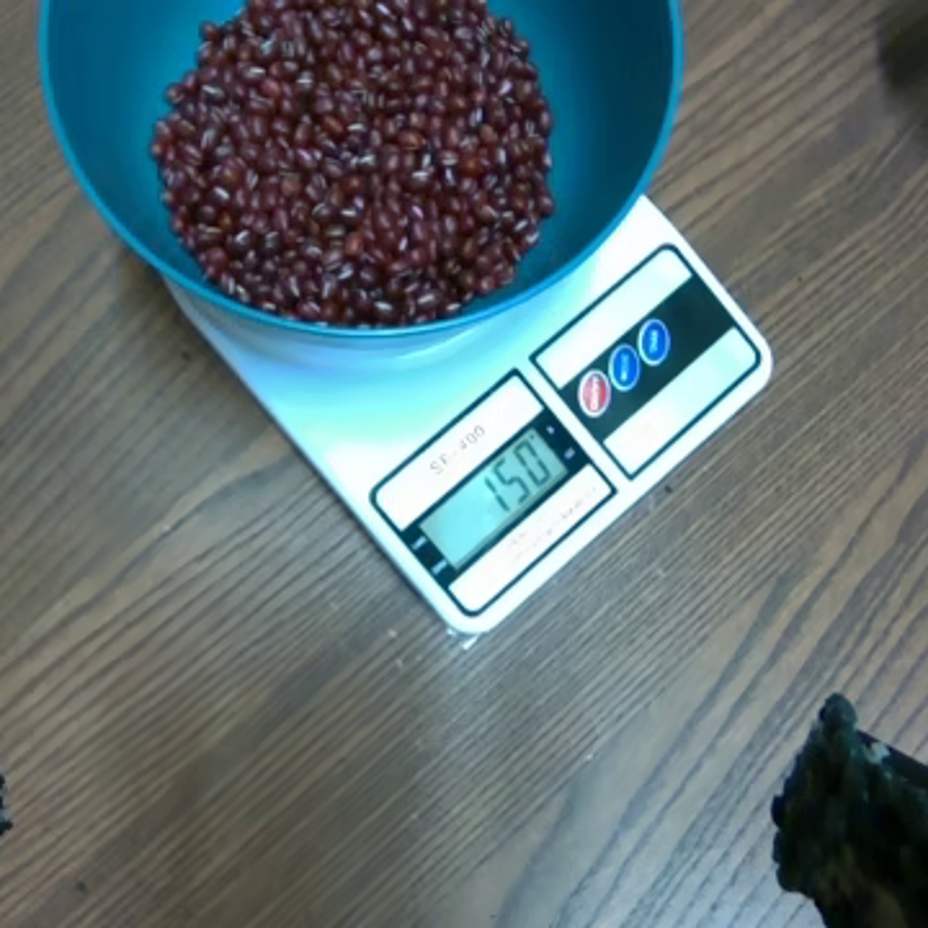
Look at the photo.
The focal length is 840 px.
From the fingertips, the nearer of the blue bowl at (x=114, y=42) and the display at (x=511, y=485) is the display.
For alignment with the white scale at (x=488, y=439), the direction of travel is right.
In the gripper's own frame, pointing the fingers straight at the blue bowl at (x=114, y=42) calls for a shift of 3 inches left and 3 inches up.
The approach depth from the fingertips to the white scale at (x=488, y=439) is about 7 inches.
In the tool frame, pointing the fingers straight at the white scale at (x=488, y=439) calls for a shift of 1 inch right and 2 inches down.
